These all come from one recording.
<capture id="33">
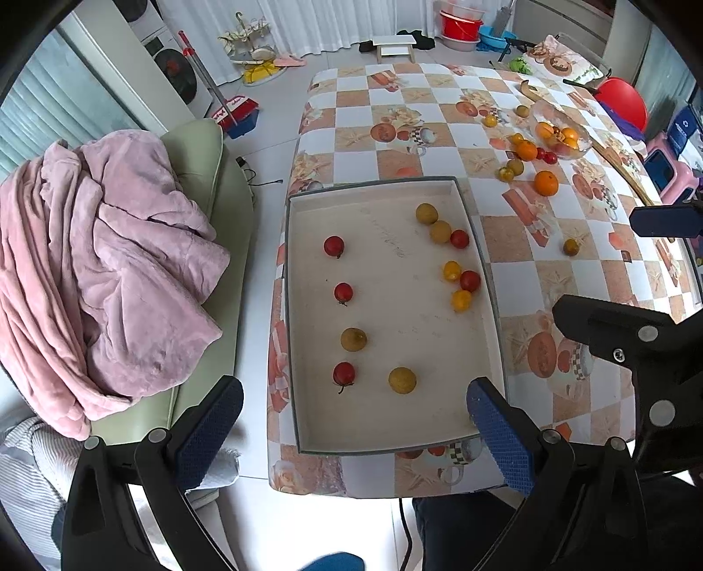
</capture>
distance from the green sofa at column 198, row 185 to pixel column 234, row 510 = 112.6 cm
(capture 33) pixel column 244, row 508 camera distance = 73.6 cm
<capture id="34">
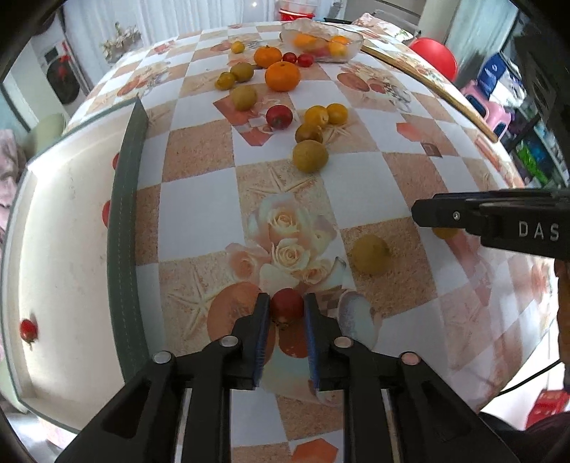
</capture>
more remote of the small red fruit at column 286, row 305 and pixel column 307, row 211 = pixel column 307, row 211
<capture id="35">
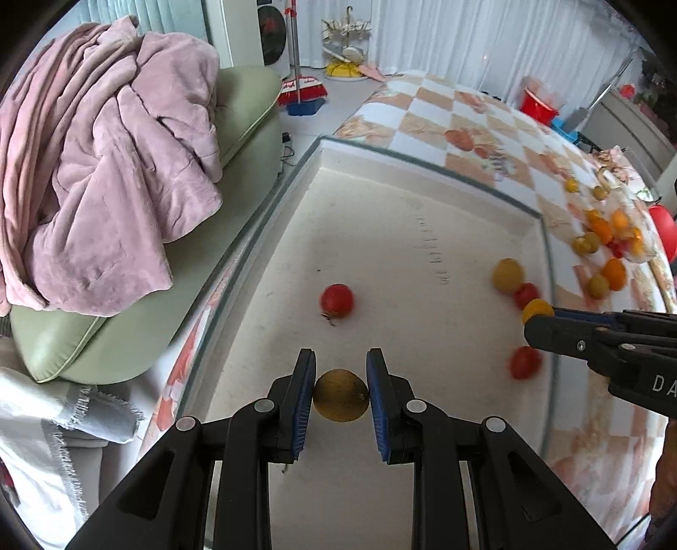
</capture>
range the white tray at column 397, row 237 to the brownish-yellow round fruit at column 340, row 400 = 12.8 cm
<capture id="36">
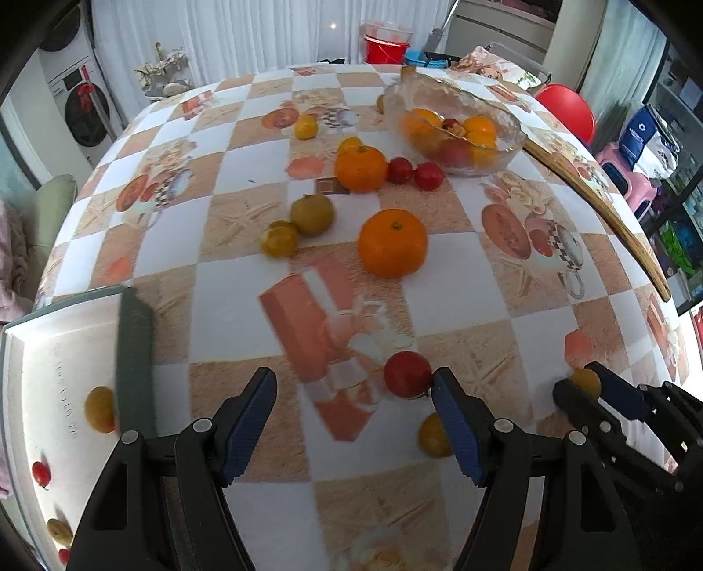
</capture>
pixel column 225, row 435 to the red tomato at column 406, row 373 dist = 7.5 cm
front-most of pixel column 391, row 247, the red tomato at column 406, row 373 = the red tomato at column 406, row 373
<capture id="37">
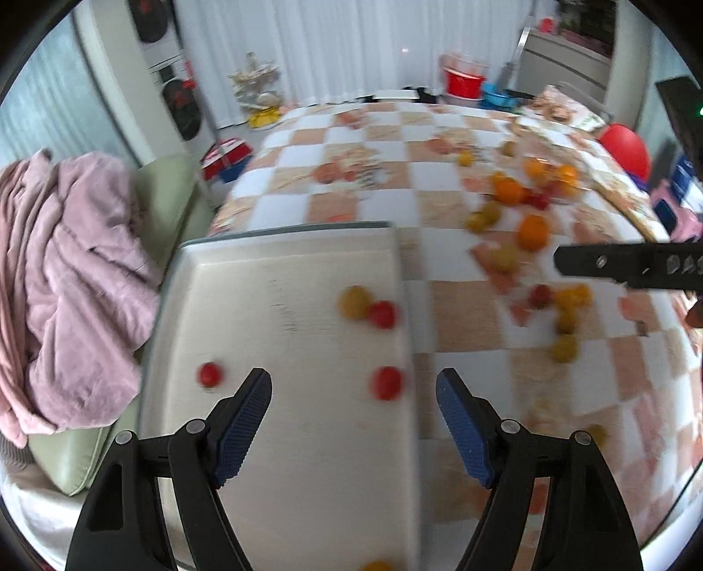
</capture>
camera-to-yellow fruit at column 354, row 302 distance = 20.2 cm
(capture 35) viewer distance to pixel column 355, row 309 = 16.4 cm
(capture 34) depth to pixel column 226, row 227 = 14.4 cm
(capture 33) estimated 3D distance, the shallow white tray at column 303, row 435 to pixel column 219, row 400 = 18.9 cm
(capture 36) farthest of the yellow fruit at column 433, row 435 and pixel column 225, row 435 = the yellow fruit at column 433, row 435
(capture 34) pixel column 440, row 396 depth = 4.4 cm
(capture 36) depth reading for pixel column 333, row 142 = 21.4 cm
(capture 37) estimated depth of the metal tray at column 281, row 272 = 24.7 cm
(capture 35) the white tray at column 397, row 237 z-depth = 19.0 cm
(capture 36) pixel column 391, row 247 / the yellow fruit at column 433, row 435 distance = 9.2 cm
